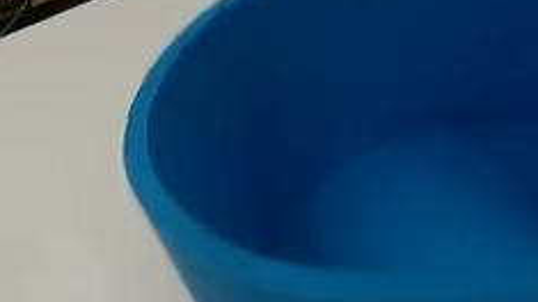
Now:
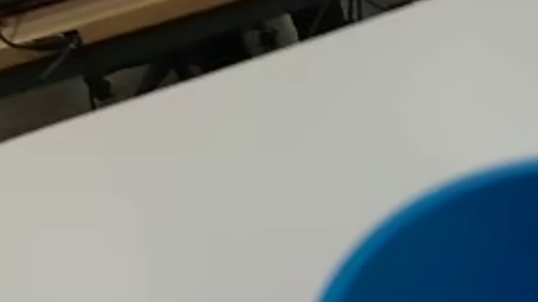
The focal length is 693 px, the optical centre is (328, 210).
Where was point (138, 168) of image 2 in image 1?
[62, 69]
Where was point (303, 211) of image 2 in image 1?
hidden
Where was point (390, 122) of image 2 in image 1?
hidden
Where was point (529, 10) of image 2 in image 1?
out of view
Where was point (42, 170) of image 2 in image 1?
out of view
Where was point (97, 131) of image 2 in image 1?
[23, 44]
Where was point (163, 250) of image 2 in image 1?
[83, 132]
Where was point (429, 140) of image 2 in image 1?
hidden
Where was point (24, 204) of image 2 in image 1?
out of view
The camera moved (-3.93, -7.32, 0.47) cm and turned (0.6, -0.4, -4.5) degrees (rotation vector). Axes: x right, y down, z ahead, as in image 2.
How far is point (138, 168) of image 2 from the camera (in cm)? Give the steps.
In image 1: (62, 69)
Lens distortion: small
Without the rotation = (62, 69) rotated by (-0.6, 0.4, 4.5) degrees = (80, 57)
Shift in y = 57 - 168 = -111 px
Pixels from centre = 57 - 210 = -153 px
Depth = (focal length * move down - pixels from centre * move ahead) / shift = (693 * (-7.32) - (-153) * 0.47) / (-111) = (-5072.76 - (-71.91)) / (-111) = -5000.85 / (-111) = 45.1 cm
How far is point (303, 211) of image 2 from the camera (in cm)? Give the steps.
In image 1: hidden, so can't triangulate
Depth ≈ 39.3 cm
